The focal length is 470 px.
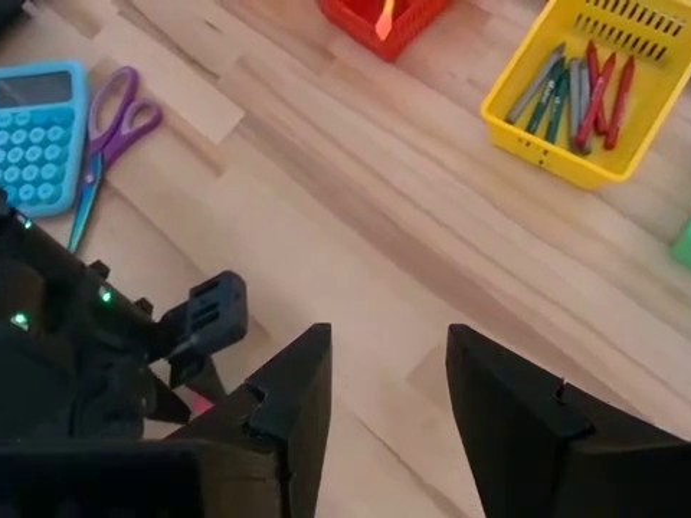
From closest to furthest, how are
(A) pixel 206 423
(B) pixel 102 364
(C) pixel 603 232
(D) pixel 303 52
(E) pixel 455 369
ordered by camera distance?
(A) pixel 206 423 < (E) pixel 455 369 < (B) pixel 102 364 < (C) pixel 603 232 < (D) pixel 303 52

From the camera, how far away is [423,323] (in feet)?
1.202

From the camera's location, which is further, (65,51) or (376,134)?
(65,51)

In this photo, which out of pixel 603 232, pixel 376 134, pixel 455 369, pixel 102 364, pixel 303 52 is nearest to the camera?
pixel 455 369

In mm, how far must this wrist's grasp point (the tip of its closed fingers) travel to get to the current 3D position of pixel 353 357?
266

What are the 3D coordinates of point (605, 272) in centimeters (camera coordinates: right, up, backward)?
(19.9, -1.0, -35.3)

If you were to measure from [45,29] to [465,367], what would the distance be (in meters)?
0.618

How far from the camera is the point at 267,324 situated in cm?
38.8

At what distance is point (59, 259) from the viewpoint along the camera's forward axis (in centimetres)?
25.8

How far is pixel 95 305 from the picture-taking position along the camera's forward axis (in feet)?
0.890

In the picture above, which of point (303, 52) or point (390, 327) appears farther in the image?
point (303, 52)

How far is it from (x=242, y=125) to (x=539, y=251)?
0.286 m

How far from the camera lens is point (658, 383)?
32.7cm

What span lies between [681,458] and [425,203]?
1.174ft

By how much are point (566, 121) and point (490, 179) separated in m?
0.079

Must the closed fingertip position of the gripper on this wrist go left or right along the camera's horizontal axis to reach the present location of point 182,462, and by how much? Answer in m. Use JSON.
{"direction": "left", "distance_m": 0.024}

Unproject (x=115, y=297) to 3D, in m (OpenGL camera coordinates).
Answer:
(-0.142, -0.024, -0.289)

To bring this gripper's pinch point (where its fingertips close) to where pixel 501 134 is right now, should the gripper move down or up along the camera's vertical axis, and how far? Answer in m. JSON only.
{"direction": "up", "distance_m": 0.115}

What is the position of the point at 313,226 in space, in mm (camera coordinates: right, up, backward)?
(-27, 28, -403)

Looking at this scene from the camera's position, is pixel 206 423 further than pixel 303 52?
No

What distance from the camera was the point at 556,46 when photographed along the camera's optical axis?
40.0 cm

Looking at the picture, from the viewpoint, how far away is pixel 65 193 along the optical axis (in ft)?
1.416

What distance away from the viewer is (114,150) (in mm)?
451

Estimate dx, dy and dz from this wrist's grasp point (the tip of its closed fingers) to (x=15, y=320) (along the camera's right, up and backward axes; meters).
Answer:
(-0.143, -0.005, -0.077)

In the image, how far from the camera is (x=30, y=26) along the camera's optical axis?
521 mm

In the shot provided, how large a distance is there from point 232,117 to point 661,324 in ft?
1.312

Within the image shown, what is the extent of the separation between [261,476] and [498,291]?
0.340 m
